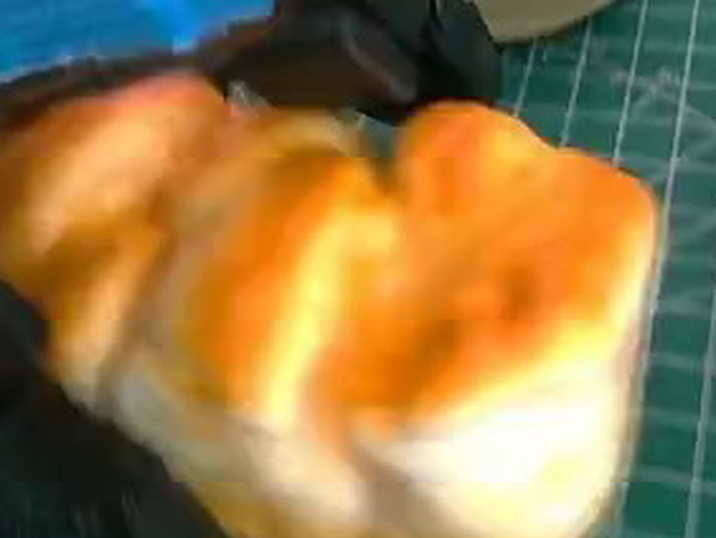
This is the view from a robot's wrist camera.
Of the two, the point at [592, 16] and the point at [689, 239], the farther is the point at [592, 16].
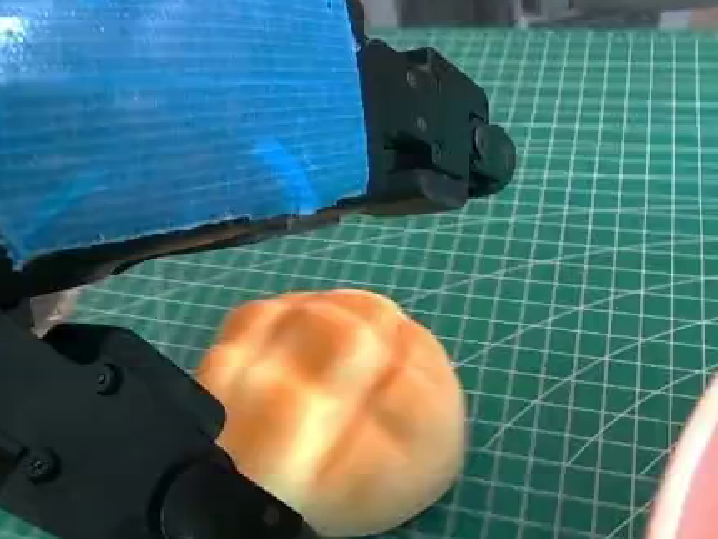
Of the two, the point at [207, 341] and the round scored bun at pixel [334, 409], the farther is the point at [207, 341].
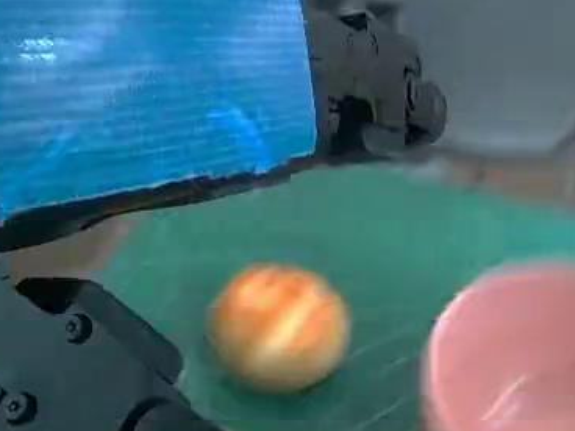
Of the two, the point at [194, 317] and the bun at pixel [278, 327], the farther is the point at [194, 317].
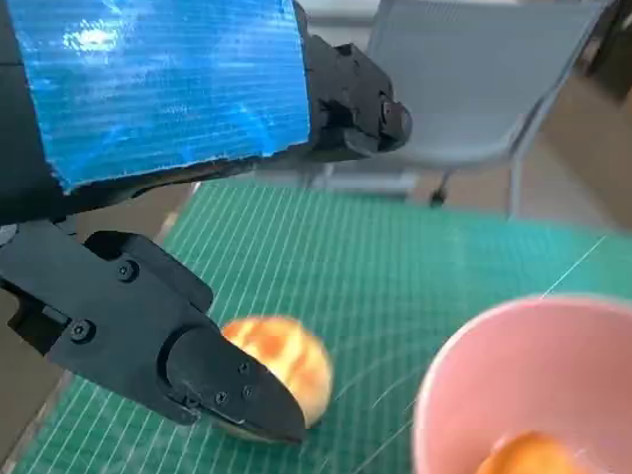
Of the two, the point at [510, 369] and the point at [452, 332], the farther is the point at [452, 332].
